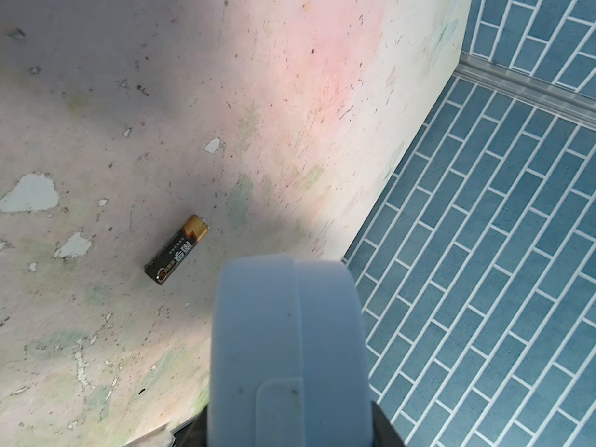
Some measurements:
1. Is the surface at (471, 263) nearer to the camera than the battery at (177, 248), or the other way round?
The battery at (177, 248)
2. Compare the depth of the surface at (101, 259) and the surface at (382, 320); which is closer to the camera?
The surface at (101, 259)
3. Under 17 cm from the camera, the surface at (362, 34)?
No
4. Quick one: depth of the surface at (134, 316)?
Approx. 22.8 cm
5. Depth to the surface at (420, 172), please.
Approx. 73.8 cm
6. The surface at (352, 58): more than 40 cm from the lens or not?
No
